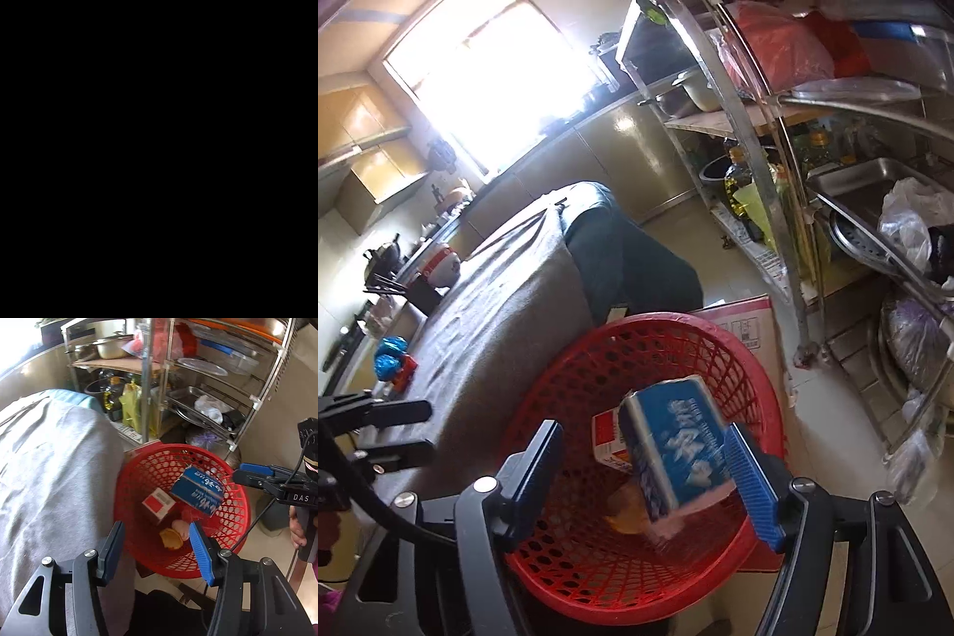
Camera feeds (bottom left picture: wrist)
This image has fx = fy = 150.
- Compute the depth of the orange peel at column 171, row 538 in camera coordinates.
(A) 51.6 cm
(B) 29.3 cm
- B
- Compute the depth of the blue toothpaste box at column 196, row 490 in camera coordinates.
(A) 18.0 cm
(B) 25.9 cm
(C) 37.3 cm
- B
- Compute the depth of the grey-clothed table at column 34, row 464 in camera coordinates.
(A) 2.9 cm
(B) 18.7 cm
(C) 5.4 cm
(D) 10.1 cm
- B
